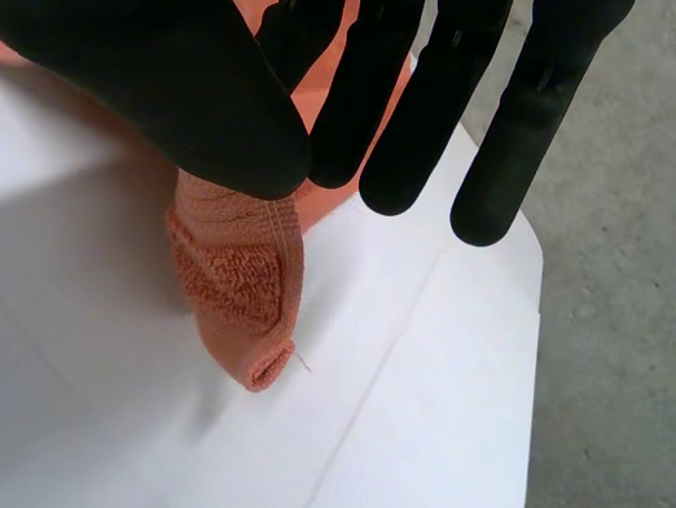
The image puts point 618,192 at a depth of 573 millimeters.
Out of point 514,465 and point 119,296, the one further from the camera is point 514,465.
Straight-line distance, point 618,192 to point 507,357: 309 millimeters.
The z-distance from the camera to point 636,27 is 502 millimeters.
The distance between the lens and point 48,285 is 152 millimeters.
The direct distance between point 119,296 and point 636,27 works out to 553 millimeters.
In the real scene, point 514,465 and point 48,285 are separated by 275 millimeters, point to point.
